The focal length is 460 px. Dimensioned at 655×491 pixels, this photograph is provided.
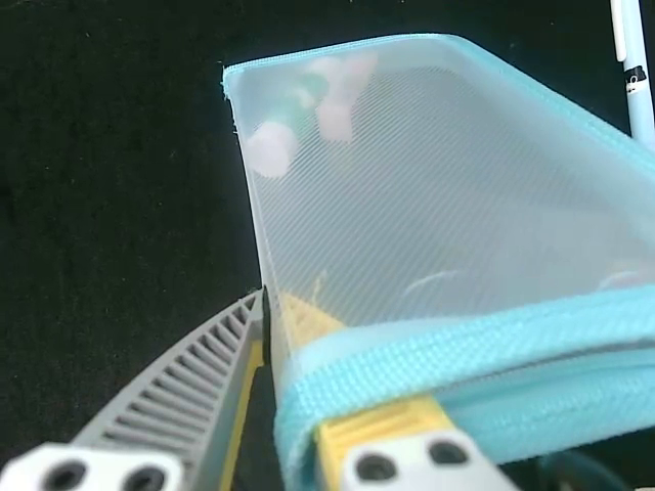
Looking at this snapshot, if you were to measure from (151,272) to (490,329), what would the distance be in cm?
20.7

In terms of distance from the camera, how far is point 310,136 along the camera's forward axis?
22.4 cm

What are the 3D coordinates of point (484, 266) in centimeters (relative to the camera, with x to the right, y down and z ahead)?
(5.8, 1.0, 16.2)

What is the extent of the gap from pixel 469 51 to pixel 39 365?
286mm

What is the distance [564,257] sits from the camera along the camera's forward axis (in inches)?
6.30

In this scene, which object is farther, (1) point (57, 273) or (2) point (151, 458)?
(1) point (57, 273)

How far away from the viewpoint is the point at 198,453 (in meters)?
0.077

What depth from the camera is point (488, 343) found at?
8.8 cm

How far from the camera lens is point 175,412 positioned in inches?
3.34

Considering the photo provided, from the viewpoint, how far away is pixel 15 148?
0.253 meters

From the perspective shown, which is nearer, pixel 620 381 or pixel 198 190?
pixel 620 381

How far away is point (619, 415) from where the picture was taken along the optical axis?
95 millimetres

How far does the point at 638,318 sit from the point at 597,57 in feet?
0.738

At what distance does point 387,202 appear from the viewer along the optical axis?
0.188 metres

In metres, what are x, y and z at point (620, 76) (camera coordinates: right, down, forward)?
(0.169, -0.090, 0.258)

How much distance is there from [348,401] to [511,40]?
24.6 cm

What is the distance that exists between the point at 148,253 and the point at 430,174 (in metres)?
0.156

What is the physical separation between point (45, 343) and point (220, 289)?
0.328ft

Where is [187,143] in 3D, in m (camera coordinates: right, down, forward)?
(-0.070, -0.052, 0.254)

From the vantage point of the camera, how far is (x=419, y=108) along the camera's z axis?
0.747ft
